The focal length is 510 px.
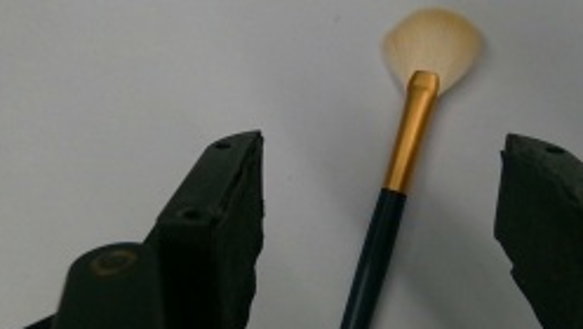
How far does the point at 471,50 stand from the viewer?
0.138 metres

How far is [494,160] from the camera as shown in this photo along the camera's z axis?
139 mm

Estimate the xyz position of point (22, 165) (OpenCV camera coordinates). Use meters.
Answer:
(-0.086, 0.000, 0.170)

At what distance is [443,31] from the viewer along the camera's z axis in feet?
0.460

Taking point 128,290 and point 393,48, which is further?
point 393,48

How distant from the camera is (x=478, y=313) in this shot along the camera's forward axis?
0.442 feet

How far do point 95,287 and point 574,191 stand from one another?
0.221 ft

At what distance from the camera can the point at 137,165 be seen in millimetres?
161

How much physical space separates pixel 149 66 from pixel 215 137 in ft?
0.109

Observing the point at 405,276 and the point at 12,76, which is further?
the point at 12,76

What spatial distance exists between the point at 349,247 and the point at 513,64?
7.1cm

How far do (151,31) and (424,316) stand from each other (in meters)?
0.121

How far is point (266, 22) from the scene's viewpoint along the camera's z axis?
15.9 cm

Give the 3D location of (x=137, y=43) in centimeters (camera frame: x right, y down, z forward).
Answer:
(-5.0, -4.0, 16.8)

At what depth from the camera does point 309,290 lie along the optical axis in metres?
0.145

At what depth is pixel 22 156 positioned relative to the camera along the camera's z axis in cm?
17.0

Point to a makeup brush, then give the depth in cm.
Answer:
[410,137], 13.9 cm

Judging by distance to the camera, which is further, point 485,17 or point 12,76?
point 12,76
